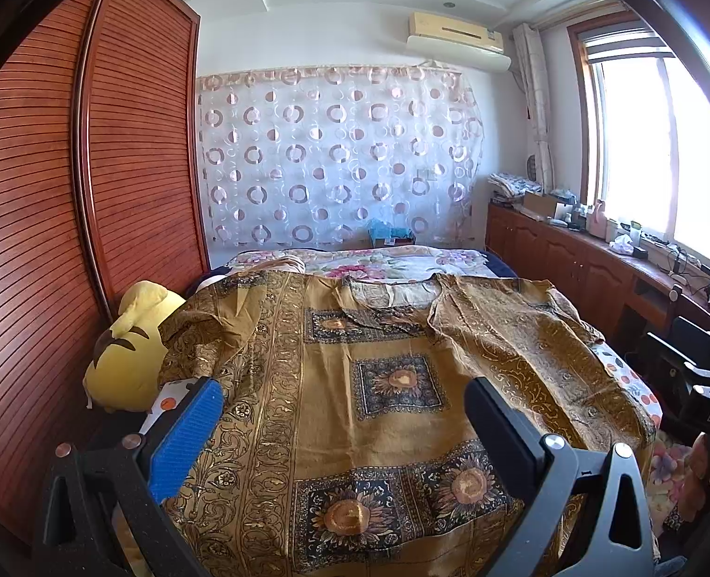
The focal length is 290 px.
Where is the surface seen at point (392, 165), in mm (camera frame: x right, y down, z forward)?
(289, -930, 2018)

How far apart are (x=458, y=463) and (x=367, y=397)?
11.7cm

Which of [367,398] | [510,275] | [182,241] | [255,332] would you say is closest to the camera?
[367,398]

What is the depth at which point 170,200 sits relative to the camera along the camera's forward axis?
2.991ft

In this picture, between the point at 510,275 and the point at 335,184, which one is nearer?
the point at 510,275

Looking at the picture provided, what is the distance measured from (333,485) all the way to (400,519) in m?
0.058

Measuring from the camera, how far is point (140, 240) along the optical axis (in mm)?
715

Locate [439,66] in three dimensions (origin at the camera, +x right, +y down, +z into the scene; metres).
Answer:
(0.686, -1.752, 1.683)

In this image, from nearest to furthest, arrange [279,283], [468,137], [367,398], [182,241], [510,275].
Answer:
[367,398]
[279,283]
[182,241]
[510,275]
[468,137]

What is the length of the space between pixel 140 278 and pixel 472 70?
259.1cm

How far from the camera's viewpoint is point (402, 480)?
185 millimetres

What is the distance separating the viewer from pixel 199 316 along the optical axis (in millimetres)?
335

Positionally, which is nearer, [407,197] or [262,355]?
[262,355]

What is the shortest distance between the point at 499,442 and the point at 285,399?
0.767 feet

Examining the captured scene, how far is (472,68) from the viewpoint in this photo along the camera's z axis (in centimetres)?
168.6

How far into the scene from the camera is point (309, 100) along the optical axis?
1.757 meters

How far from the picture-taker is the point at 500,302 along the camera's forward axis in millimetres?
481

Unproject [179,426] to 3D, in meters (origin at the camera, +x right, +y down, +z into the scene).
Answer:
(-0.052, 0.041, 0.067)

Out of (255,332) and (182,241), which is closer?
(255,332)

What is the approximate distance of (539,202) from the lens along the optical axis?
162.0 cm

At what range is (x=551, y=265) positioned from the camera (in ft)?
4.868

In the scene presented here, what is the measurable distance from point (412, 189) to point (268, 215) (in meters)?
1.119

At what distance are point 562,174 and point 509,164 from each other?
0.506m
